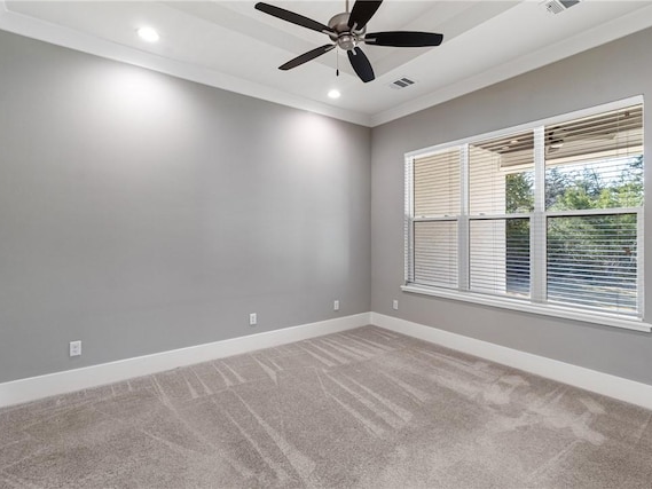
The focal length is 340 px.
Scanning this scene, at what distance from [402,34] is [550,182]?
6.68ft

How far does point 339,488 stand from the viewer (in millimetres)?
1771

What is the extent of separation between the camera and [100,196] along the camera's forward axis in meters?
3.02

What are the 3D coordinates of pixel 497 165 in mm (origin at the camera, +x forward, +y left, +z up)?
(3574, -1833, 843)

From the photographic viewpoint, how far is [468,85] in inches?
145

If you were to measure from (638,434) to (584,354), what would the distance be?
2.48 ft

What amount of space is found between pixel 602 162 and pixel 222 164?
3.55 meters

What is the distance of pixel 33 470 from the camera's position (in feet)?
6.41

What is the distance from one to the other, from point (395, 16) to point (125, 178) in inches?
112

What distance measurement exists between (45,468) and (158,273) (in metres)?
1.68

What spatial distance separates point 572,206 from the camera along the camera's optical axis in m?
2.99

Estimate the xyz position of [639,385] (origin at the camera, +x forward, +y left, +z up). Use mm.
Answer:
(2577, -2439, -1093)

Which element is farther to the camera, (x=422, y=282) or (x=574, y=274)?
(x=422, y=282)

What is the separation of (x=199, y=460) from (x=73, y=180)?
244 cm

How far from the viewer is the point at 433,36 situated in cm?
214

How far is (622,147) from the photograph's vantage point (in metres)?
2.71

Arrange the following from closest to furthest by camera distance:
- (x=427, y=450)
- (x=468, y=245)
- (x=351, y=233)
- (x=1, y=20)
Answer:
(x=427, y=450)
(x=1, y=20)
(x=468, y=245)
(x=351, y=233)

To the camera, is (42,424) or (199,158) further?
(199,158)

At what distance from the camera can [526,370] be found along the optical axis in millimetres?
3235

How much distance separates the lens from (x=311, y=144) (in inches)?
171

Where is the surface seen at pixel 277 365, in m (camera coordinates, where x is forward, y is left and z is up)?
(3.46, 0.48, -1.23)

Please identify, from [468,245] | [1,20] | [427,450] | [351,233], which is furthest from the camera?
[351,233]

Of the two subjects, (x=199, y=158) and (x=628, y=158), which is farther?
(x=199, y=158)
